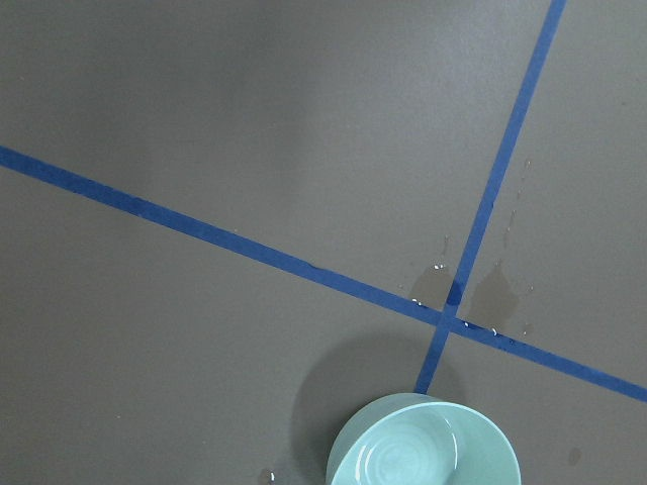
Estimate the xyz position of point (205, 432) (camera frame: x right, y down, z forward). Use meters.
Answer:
(-0.071, 0.114, 0.283)

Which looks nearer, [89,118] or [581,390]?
[89,118]

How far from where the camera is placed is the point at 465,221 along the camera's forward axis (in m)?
0.308

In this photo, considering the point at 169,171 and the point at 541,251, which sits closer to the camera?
the point at 169,171

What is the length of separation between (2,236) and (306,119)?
181 mm

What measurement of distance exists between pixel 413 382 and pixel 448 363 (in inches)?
1.05

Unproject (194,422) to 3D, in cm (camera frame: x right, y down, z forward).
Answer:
(-7.7, 10.7, 28.1)

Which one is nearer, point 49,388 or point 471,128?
point 49,388

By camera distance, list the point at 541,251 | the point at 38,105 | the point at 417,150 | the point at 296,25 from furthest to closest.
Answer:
the point at 541,251 → the point at 417,150 → the point at 296,25 → the point at 38,105

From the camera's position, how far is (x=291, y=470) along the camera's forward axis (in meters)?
0.295

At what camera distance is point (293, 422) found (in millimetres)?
294

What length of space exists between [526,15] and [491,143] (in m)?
0.087

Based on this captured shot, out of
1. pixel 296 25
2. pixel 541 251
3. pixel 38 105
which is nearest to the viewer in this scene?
pixel 38 105

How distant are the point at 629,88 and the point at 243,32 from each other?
10.49 inches

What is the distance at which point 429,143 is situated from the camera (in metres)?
0.299

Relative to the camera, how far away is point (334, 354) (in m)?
0.296

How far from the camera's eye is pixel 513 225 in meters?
0.315

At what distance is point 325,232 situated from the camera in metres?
0.289

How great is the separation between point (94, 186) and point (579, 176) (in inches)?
12.23

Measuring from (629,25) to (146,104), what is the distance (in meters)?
0.326

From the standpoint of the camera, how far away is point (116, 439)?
0.895 feet

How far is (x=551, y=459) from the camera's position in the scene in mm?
334

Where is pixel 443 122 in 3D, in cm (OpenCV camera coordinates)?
(7.7, -7.8, 30.0)
